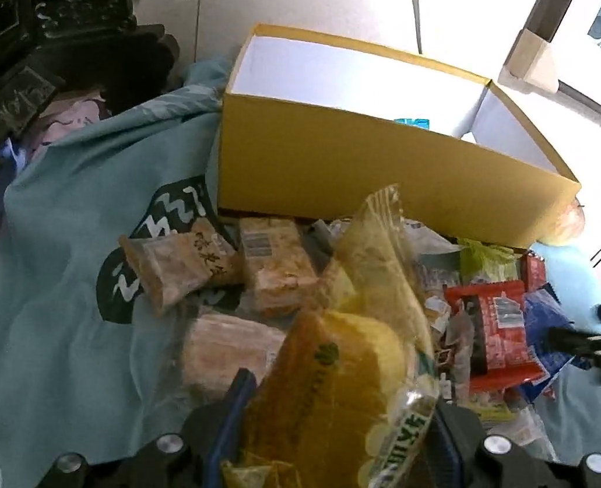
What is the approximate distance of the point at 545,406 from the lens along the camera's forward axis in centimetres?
22.9

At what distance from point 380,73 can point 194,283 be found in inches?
13.52

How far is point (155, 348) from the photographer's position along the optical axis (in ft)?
0.70

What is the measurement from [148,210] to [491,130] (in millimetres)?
409

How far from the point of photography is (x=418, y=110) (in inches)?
17.54

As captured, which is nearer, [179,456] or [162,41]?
[179,456]

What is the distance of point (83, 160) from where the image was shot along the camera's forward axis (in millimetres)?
309

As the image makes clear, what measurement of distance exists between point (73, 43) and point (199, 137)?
218 millimetres

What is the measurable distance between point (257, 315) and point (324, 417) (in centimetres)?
16.2

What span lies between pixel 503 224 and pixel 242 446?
1.008 feet

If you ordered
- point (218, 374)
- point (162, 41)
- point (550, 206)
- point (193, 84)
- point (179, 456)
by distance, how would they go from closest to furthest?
point (179, 456), point (218, 374), point (550, 206), point (162, 41), point (193, 84)

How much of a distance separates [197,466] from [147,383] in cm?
15.7

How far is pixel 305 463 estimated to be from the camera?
7.4 centimetres

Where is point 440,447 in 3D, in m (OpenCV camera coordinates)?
(0.033, 0.049, 0.071)

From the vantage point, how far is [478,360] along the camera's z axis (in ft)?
0.62

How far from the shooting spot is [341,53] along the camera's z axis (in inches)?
15.28

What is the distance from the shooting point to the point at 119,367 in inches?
7.90

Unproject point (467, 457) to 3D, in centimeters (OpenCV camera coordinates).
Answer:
(3.6, 4.7, 6.2)

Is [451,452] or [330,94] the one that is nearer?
[451,452]

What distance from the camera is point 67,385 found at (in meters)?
0.18

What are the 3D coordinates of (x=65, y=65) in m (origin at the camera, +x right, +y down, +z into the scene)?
(-0.289, -0.227, 0.328)

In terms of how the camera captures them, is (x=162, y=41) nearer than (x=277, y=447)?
No

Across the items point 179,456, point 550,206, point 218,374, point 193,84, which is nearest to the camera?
point 179,456
